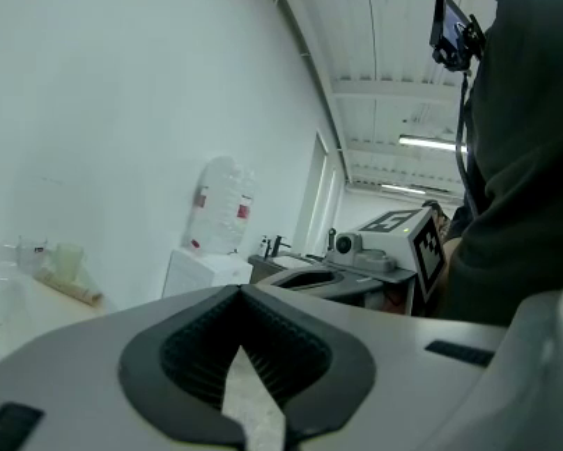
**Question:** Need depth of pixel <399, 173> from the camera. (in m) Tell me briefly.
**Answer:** The range from the camera to pixel <399, 173> is 4.222 meters.

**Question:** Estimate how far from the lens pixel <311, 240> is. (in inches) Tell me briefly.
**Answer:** Pixel <311, 240> has a depth from the camera of 155.6 inches.

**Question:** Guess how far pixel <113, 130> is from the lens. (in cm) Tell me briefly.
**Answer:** Seen from the camera, pixel <113, 130> lies at a depth of 50.1 centimeters.

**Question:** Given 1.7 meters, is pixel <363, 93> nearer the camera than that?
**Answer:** No

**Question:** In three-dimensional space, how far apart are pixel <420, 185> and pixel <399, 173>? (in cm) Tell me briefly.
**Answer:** The distance separating pixel <420, 185> and pixel <399, 173> is roughly 52.9 centimeters.

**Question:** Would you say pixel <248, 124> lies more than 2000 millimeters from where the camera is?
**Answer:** No

